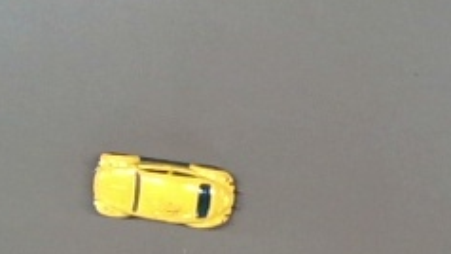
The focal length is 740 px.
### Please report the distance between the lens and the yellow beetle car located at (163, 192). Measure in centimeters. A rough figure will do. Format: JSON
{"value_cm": 54}

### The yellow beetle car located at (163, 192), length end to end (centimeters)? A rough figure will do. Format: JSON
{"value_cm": 11}

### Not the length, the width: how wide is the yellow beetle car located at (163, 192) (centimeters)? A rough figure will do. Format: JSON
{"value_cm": 4}

